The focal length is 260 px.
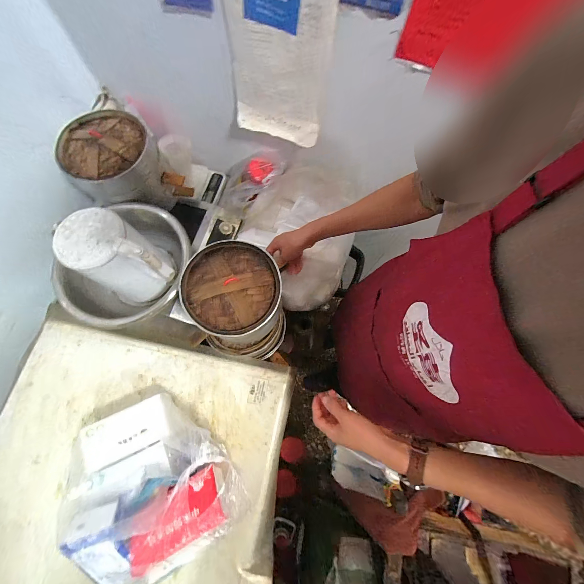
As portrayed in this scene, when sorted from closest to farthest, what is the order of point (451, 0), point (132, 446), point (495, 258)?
point (495, 258), point (451, 0), point (132, 446)

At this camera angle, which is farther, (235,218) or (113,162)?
(235,218)

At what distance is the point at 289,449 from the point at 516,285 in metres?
1.29

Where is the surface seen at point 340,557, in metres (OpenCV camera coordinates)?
(0.142, 0.774, 0.770)

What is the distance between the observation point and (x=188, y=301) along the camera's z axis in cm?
55.1

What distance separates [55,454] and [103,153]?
677 millimetres

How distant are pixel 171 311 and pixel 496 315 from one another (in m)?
0.67

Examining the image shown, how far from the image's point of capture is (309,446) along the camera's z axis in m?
1.28

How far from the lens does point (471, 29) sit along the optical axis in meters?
0.42

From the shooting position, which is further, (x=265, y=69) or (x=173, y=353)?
(x=173, y=353)

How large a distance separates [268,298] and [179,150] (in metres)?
0.59

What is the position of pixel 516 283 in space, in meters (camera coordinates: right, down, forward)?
(0.195, -0.007, 0.229)

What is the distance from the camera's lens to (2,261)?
66.5cm

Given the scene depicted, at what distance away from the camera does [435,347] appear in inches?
12.43

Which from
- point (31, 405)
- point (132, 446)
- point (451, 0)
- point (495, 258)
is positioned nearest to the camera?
point (495, 258)

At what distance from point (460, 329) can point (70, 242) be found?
0.65m

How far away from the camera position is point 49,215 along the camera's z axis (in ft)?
2.46

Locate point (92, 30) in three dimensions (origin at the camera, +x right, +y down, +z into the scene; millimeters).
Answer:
(-435, -570, 577)

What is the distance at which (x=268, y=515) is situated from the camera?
1.921 ft

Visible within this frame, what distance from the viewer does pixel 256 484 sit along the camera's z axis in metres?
0.59

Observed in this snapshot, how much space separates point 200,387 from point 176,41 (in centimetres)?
76.8

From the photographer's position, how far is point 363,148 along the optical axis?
2.265 feet

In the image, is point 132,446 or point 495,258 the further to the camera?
point 132,446
